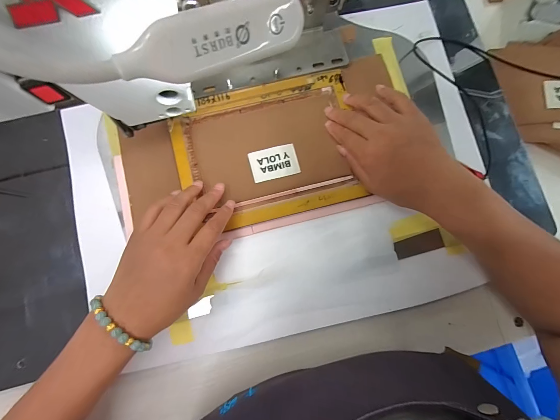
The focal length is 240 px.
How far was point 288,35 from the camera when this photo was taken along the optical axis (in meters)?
0.147

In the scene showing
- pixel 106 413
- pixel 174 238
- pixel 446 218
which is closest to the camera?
pixel 174 238

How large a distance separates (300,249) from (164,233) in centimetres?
15.1

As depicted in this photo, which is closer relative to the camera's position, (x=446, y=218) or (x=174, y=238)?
(x=174, y=238)

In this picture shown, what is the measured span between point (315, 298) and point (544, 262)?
22.2 centimetres

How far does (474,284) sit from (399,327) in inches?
4.33

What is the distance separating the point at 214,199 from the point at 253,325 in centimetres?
15.0

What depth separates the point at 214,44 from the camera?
0.425ft

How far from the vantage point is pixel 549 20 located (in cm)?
31.7

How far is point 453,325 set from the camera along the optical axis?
0.299 meters

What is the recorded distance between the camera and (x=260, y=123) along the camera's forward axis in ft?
1.023

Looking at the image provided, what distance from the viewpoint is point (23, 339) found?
0.273 meters

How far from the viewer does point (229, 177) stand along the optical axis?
30.0cm

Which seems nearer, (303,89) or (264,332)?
(264,332)

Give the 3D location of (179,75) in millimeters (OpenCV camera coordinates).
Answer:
(-54, -72, 129)

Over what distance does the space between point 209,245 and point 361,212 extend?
17.9 centimetres

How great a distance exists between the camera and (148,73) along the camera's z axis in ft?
0.399

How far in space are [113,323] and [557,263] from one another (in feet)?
1.318

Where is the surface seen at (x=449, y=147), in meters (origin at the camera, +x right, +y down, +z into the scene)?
(0.220, -0.081, 0.314)

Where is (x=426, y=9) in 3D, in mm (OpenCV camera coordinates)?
(204, -280, 337)

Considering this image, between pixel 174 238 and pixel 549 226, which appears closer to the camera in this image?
pixel 174 238

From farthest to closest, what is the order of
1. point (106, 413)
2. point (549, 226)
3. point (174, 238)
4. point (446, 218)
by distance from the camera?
point (549, 226) → point (106, 413) → point (446, 218) → point (174, 238)

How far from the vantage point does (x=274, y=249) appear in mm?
292
